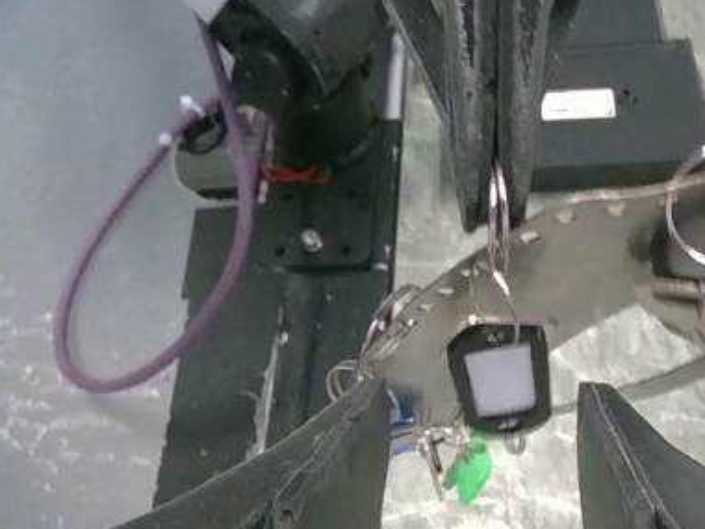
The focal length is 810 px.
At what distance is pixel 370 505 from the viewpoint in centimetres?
12.5

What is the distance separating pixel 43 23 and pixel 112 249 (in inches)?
8.90

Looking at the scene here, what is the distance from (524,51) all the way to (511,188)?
2.5 cm

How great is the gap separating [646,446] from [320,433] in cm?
4.6

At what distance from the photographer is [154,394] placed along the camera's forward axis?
482 mm

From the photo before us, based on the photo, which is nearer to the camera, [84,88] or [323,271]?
[323,271]

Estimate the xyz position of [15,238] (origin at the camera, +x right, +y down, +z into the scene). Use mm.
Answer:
(-208, -15, 563)

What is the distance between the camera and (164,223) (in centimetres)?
54.3

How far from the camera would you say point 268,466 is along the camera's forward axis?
0.105m

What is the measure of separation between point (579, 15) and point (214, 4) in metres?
0.251

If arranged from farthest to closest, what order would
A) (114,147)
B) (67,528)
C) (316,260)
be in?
(114,147) > (316,260) > (67,528)

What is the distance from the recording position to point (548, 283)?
0.526 ft

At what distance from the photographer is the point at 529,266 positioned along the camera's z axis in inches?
6.24

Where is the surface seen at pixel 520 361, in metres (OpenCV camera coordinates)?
(0.034, 0.020, 0.160)

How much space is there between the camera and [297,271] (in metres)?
0.503

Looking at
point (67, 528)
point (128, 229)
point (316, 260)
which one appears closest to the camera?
point (67, 528)

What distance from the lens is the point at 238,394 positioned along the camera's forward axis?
469mm

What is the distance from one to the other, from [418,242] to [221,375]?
0.139 meters

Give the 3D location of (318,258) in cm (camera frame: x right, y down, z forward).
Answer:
(-1.8, -0.3, 49.8)

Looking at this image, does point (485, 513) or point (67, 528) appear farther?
point (67, 528)

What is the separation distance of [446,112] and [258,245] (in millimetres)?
350

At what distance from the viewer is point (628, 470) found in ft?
0.300

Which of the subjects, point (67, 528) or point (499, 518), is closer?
point (499, 518)
